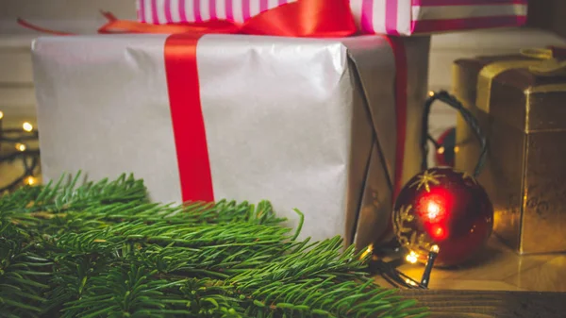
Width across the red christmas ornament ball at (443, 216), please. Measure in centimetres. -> It's about 6.1 cm across.
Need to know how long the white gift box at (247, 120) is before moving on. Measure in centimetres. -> I make the white gift box at (247, 120) about 23.5 cm.
